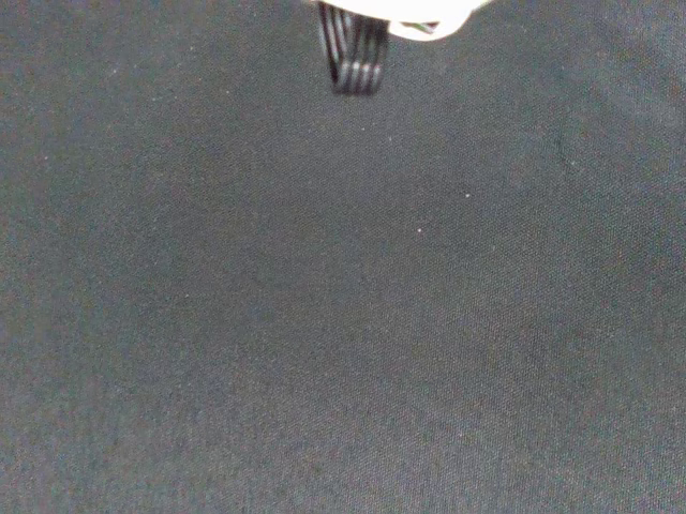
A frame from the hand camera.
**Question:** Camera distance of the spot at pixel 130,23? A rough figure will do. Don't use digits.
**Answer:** twenty-three centimetres

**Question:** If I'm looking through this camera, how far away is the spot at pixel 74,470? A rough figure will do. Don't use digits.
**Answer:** twenty-one centimetres

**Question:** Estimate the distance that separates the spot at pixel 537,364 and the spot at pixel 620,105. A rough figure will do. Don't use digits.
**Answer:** eight centimetres

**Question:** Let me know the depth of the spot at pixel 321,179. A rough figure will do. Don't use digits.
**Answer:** twenty-one centimetres

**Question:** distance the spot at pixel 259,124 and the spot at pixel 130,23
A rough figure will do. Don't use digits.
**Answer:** six centimetres

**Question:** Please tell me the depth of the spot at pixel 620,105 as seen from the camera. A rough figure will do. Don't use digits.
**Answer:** twenty centimetres

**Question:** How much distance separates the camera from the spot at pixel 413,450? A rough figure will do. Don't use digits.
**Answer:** twenty centimetres

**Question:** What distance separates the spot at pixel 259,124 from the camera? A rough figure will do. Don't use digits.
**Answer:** twenty-two centimetres

